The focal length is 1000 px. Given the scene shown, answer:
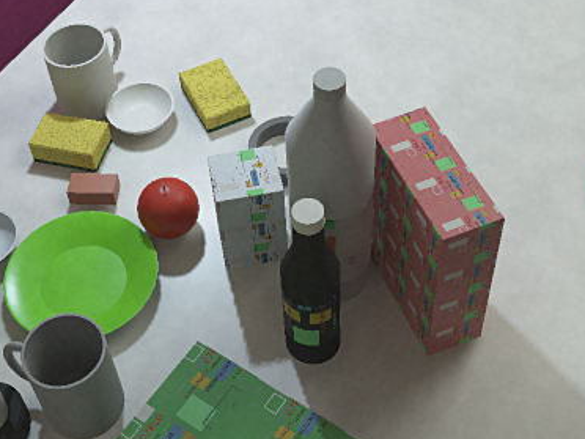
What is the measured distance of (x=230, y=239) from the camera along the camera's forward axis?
1125mm

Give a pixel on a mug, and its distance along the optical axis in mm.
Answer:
(63, 364), 1071 mm

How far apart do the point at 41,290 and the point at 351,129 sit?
0.440 metres

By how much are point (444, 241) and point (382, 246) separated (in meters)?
0.186

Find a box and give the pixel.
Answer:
(249, 206)

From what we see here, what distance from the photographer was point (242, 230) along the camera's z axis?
3.660ft

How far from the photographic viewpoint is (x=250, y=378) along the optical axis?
1.063 metres

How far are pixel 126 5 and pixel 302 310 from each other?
662mm

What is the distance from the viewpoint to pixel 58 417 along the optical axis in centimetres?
100.8

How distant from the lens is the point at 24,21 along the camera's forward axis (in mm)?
1583

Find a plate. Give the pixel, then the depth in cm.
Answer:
[82, 271], 117.0 cm

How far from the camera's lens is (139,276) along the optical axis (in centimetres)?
115.5

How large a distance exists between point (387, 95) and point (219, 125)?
22.6 centimetres

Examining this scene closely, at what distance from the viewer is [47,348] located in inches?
40.64

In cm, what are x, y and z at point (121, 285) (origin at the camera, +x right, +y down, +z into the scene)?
(-19.8, 7.7, 115.6)

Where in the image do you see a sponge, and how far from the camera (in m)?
(69,142), 1.252 m

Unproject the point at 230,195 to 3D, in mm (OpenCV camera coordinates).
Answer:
(-67, -25, 1072)

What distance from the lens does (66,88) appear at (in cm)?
127.5
